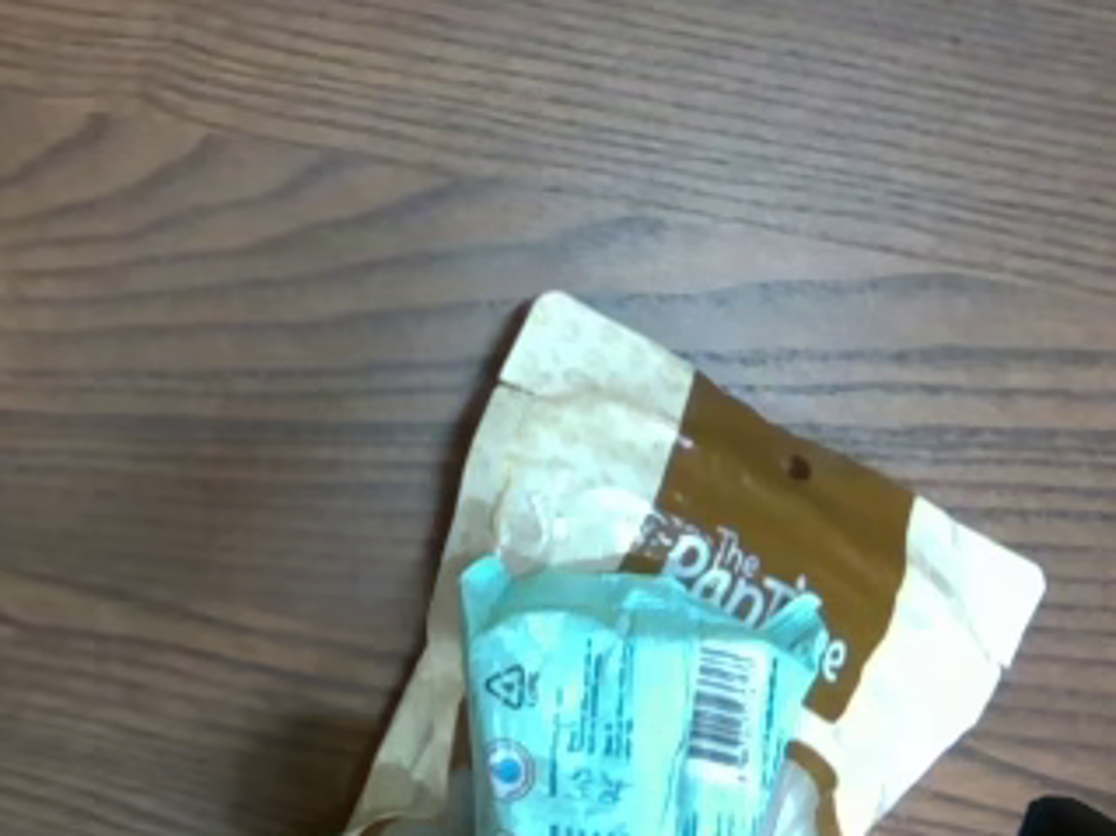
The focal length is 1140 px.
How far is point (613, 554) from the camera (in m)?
0.26
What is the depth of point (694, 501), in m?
0.26
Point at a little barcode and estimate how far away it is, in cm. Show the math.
Location: (729, 669)
Edge pixels: (716, 765), (731, 650)
Apparent span = sqrt((731 - 716)^2 + (765 - 650)^2) = 116 px
Actual span: about 2.4 cm
Distance from the camera = focal length * actual span / apparent span = 1140 * 2.4 / 116 = 23.6 cm
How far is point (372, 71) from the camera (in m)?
0.30
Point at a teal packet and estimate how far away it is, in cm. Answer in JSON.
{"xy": [634, 694], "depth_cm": 24.3}
